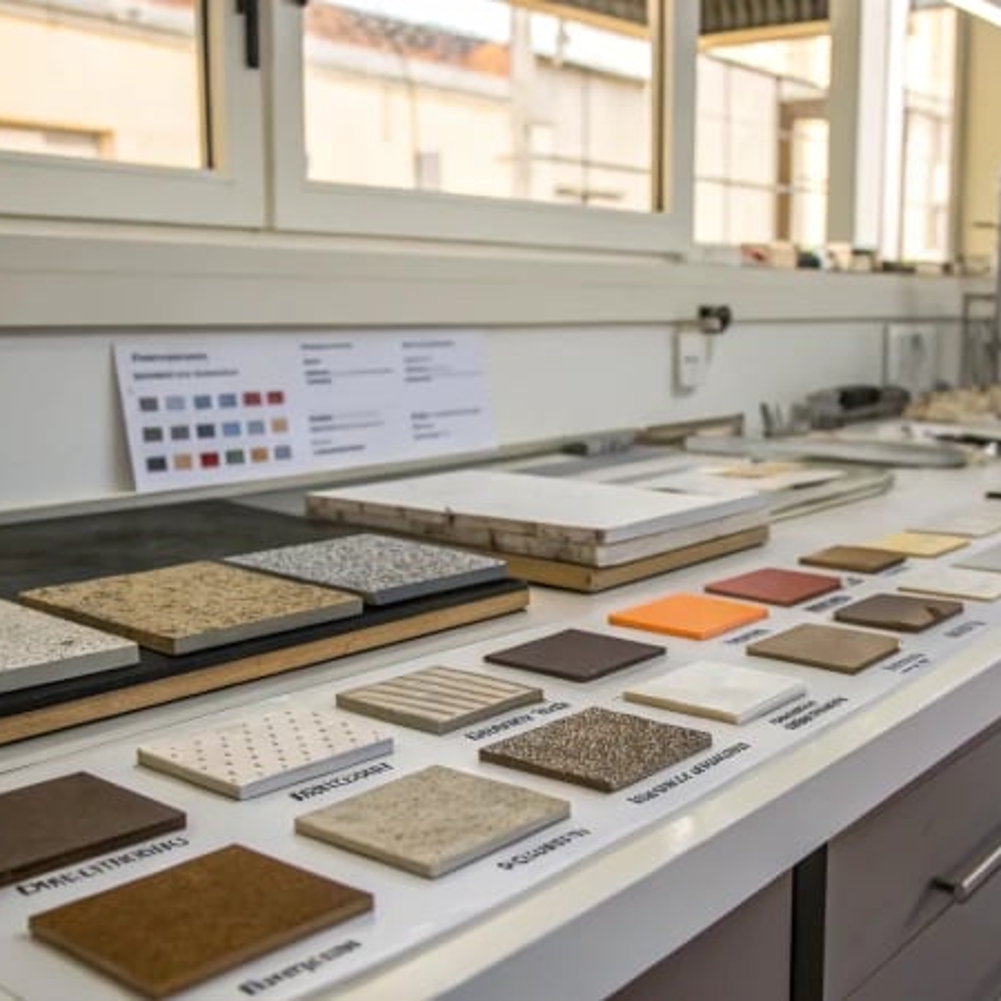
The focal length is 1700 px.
(1) Work out how long the beige tile sample @ x=192, y=606 is. Measure in m. Leave out the unit.
Solution: 0.186
